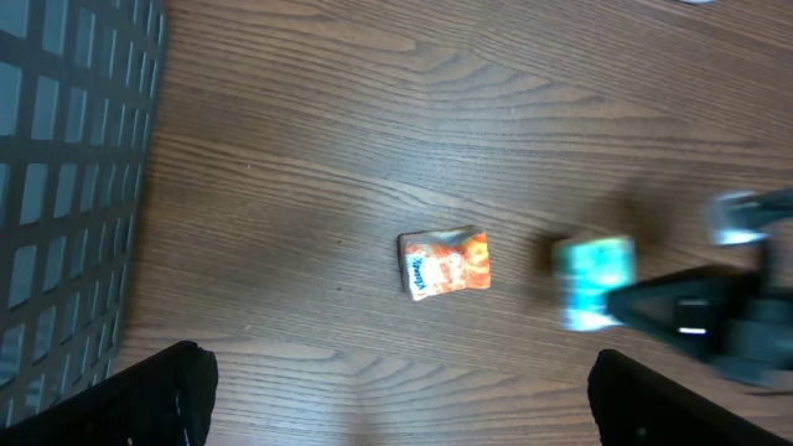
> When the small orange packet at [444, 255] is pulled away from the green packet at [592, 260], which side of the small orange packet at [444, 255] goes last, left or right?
Right
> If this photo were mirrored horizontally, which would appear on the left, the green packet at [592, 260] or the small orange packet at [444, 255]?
The green packet
